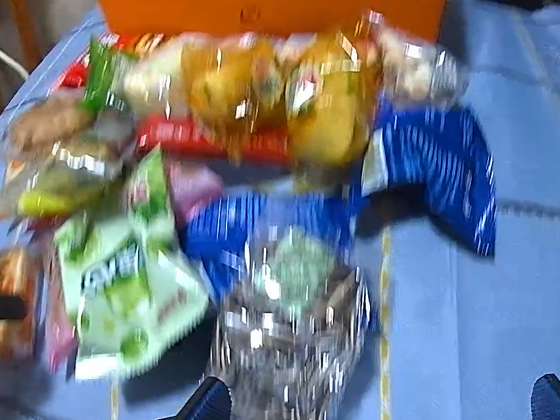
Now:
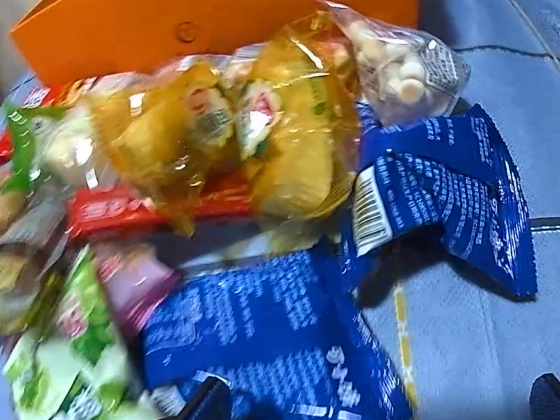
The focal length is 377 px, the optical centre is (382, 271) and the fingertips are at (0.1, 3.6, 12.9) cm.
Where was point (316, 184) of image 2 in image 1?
[340, 143]
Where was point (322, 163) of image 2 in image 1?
[346, 130]
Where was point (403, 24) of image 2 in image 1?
[424, 38]
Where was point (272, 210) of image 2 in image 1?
[303, 157]
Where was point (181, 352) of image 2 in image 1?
[215, 242]
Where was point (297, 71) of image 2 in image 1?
[337, 61]
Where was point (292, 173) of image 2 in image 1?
[324, 133]
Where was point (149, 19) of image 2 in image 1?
out of view
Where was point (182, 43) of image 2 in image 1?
[245, 22]
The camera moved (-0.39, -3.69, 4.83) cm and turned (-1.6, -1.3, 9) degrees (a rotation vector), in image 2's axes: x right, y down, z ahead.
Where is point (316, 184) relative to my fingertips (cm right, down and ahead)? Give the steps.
Match in image 1: (340, 143)
Lens distortion: too large to triangulate
Depth ≈ 14.7 cm
Right of the camera ≈ -2.7 cm
Down from the camera ≈ -3.5 cm
Offset = (right, down, depth) - fingertips = (-2.7, -3.5, 14.7) - (0.1, 3.6, 12.9) = (-2.8, -7.1, 1.8) cm
Between the fingers? no
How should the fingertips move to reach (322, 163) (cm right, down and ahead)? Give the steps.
Match in image 1: (346, 130)
Lens distortion: too large to triangulate
Depth ≈ 14.5 cm
Right of the camera ≈ -2.4 cm
Down from the camera ≈ -4.3 cm
Offset = (right, down, depth) - fingertips = (-2.4, -4.3, 14.5) - (0.1, 3.6, 12.9) = (-2.5, -7.9, 1.6) cm
Between the fingers? no
